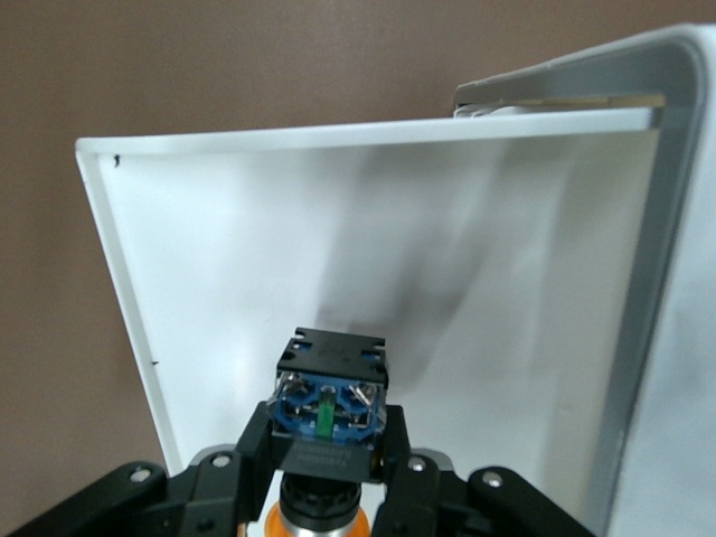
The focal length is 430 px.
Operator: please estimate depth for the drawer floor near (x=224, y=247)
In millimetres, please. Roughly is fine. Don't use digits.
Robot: One hundred seventy-eight millimetres.
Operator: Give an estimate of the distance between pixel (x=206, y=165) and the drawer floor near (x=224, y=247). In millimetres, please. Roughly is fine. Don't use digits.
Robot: Thirty-four millimetres.
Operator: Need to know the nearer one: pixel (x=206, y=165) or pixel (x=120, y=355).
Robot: Pixel (x=206, y=165).
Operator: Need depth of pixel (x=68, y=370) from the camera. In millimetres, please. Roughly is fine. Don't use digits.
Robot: Four hundred forty-six millimetres.
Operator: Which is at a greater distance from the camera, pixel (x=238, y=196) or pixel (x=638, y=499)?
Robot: Pixel (x=238, y=196).
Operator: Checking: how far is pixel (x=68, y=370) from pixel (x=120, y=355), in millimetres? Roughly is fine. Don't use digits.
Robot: Sixty-two millimetres.
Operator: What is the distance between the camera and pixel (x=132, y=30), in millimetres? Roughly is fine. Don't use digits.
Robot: Three hundred thirty-two millimetres.
